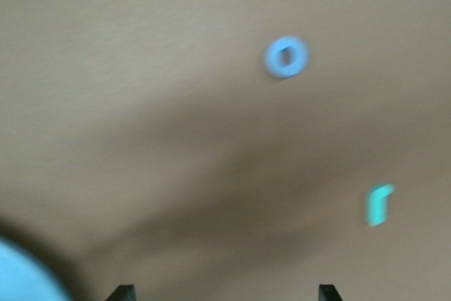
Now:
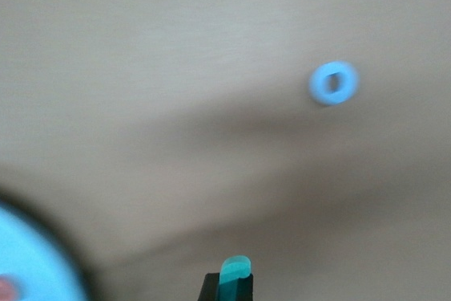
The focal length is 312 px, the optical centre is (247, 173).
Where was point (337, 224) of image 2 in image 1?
[307, 188]
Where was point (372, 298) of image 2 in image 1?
[347, 252]
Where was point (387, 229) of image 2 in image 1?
[351, 186]
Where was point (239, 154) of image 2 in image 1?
[207, 135]
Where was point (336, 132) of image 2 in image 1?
[295, 103]
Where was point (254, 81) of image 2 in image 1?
[213, 62]
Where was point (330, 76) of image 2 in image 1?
[283, 51]
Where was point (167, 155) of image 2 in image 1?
[137, 145]
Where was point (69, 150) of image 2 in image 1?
[32, 153]
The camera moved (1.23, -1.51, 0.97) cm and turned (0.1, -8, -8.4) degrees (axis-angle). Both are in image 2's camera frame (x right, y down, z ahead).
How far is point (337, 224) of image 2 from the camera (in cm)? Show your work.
Match in image 1: (307, 188)
Lens distortion: small
Corrected for the turn = (307, 188) rotated by (-0.1, 8, 8.4) degrees = (351, 201)
Disparity in y = 201 − 224 = -23 px
Pixels from centre = 201 − 173 = 28 px
Depth = (focal length × move down − pixels from centre × move ahead) / disparity = (312 × (-1.51) − 28 × 0.97) / (-23) = (-471.12 − 27.16) / (-23) = -498.28 / (-23) = 21.7 cm
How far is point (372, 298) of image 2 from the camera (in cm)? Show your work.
Match in image 1: (347, 252)
Lens distortion: small
Corrected for the turn = (347, 252) rotated by (-0.1, 8, 8.4) degrees = (384, 275)
Disparity in y = 275 − 298 = -23 px
Pixels from centre = 275 − 173 = 102 px
Depth = (focal length × move down − pixels from centre × move ahead) / disparity = (312 × (-1.51) − 102 × 0.97) / (-23) = (-471.12 − 98.94) / (-23) = -570.06 / (-23) = 24.8 cm
